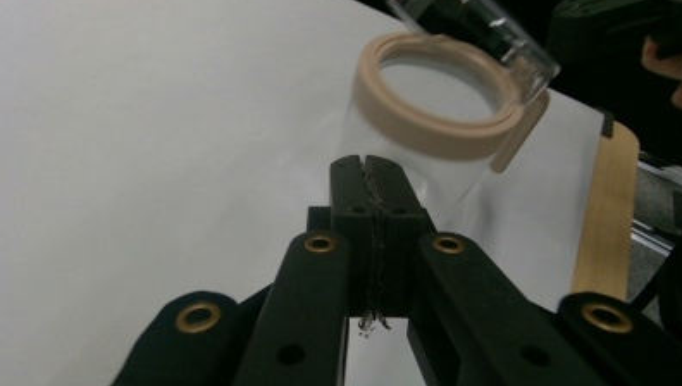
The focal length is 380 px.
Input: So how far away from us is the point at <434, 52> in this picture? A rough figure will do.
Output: Around 8 inches
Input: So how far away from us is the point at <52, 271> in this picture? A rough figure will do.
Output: Around 7 inches
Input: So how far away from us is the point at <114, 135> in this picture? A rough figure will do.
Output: Around 9 inches
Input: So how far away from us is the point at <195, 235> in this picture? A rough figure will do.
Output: Around 8 inches
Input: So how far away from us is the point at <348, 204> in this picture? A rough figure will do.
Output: Around 4 inches
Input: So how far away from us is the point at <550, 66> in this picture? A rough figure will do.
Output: Around 7 inches
